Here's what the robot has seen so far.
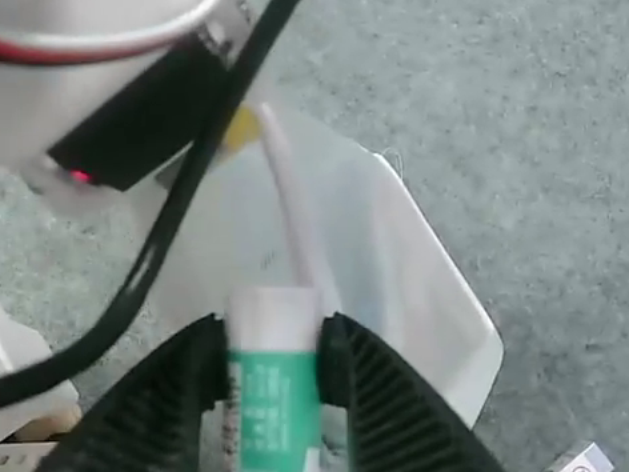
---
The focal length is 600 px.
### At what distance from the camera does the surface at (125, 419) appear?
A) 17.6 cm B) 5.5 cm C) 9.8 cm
C

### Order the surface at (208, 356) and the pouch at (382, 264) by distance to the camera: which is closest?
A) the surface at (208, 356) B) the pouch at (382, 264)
A

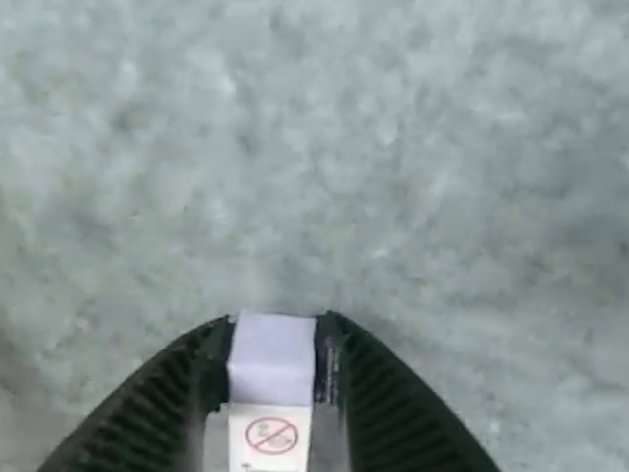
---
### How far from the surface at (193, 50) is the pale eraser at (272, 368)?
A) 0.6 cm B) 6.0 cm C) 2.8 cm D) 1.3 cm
B

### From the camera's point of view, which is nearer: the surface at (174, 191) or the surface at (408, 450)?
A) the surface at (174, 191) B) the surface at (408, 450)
B

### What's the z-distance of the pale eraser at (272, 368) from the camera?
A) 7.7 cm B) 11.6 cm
B

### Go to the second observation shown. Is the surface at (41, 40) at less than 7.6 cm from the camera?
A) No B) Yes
A

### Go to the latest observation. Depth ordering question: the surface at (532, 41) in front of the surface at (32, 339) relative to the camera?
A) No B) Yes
B

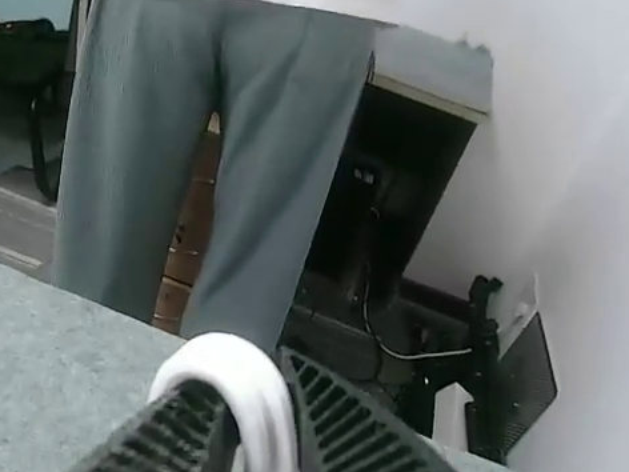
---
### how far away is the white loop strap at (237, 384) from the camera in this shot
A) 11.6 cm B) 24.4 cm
A

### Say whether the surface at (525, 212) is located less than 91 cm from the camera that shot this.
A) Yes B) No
B

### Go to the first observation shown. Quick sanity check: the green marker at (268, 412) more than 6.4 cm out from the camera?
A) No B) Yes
B

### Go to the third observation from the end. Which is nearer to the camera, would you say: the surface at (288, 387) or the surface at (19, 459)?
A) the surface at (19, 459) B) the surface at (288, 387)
B

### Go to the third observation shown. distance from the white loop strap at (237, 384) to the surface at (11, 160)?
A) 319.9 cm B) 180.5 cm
B

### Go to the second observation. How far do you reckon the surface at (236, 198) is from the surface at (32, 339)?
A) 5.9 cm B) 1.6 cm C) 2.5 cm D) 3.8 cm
A

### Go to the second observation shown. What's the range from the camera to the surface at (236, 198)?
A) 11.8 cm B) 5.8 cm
A

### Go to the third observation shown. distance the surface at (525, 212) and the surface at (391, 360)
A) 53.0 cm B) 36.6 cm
A

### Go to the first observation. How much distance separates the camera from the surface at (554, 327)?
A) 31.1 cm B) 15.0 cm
A

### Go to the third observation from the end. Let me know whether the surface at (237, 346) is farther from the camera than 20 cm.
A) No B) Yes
A

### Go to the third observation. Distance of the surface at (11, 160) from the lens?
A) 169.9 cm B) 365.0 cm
A

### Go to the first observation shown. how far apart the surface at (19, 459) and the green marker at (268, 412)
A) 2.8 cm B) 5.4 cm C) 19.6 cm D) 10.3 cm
C

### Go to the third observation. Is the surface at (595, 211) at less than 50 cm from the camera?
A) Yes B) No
B

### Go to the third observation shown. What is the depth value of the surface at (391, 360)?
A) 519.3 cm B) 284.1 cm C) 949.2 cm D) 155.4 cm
D

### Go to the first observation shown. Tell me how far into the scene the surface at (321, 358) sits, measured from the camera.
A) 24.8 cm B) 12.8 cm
B

